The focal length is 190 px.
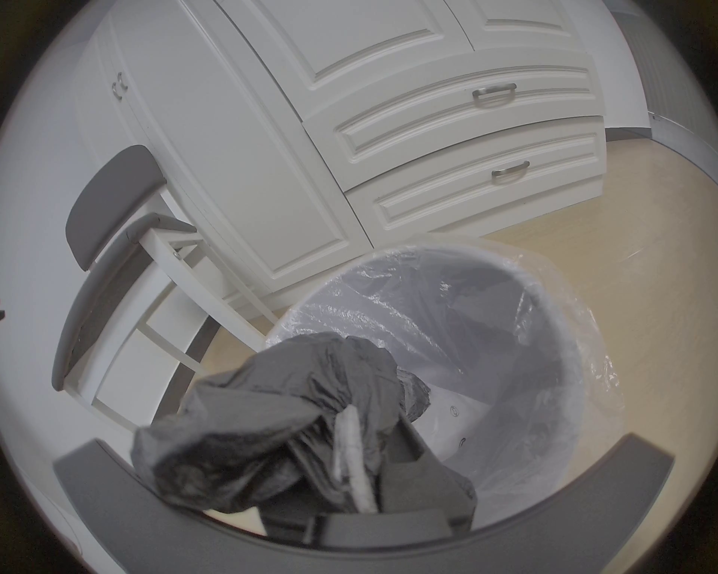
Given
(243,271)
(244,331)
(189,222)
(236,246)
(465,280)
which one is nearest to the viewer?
(465,280)

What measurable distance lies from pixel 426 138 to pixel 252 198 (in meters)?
0.442

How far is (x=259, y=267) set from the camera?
599 mm

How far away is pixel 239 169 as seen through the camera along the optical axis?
39.2cm

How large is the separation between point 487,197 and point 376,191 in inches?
10.88

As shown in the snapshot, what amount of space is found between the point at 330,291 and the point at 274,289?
53.4 cm

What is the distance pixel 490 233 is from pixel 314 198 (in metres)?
0.487

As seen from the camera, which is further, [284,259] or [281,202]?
[284,259]

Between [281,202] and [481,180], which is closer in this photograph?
[481,180]

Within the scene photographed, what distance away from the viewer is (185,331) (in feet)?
2.538

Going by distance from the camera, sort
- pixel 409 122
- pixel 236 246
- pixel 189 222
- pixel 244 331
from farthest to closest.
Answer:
pixel 236 246
pixel 189 222
pixel 409 122
pixel 244 331

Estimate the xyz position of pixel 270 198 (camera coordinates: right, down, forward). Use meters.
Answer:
(-0.227, -0.227, 0.446)

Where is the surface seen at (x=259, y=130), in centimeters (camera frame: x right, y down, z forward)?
(-22.2, -35.2, 33.2)

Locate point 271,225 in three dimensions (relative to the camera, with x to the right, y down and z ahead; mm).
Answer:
(-241, -171, 498)

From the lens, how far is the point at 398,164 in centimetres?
37.0

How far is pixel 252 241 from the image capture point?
0.533 m

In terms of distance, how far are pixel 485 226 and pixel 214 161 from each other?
74.3cm

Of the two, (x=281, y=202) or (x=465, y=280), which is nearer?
(x=465, y=280)

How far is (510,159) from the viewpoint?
32.9 centimetres

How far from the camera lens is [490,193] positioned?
1.286ft

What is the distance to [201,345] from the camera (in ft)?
2.710

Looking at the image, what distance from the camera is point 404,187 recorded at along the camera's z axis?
411mm

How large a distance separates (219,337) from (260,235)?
70.7 centimetres
